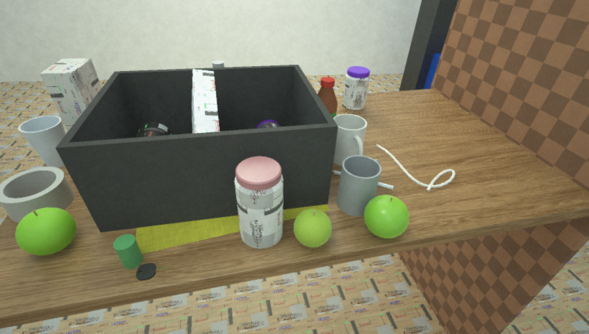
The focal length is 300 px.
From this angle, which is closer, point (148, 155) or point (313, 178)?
point (148, 155)

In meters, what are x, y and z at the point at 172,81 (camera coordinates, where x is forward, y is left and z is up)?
(0.664, 0.270, 0.188)

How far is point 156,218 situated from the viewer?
51.3cm

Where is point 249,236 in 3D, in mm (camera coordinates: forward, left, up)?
(472, 71, -110)

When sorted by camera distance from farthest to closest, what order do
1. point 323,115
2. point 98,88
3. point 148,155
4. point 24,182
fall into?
1. point 98,88
2. point 24,182
3. point 323,115
4. point 148,155

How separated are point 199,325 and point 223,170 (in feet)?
3.036

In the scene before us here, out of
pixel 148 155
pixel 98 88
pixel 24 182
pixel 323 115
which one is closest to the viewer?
pixel 148 155

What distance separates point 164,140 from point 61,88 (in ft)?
1.417

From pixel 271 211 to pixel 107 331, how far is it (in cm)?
109.1

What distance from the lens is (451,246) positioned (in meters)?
1.066

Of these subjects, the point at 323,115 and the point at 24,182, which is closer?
the point at 323,115

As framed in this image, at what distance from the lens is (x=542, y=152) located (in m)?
0.715

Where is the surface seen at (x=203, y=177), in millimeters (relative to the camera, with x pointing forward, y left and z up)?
(483, 146, -17)

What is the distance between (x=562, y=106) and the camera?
0.661m

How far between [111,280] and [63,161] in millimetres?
183

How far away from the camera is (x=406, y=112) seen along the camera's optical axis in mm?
908

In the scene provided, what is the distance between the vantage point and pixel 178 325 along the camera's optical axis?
1139 mm

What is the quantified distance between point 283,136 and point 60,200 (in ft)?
1.377

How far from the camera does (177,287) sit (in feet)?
1.449

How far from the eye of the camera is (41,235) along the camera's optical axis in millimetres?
432

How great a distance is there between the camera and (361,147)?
2.012ft

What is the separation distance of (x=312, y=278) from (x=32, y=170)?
106.2cm

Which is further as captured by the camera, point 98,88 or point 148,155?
point 98,88
